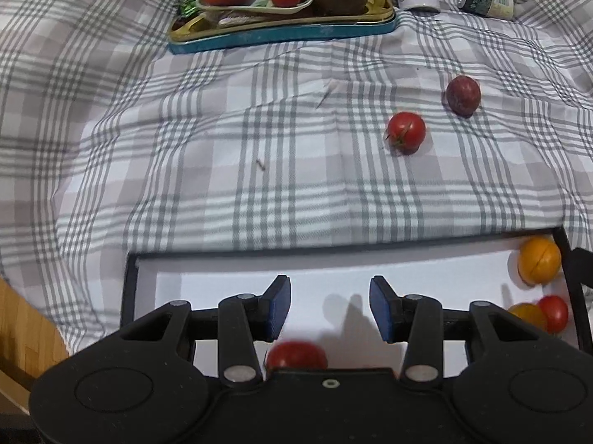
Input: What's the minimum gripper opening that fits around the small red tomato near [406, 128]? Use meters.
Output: 0.032
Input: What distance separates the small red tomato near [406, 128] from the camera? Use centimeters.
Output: 23.9
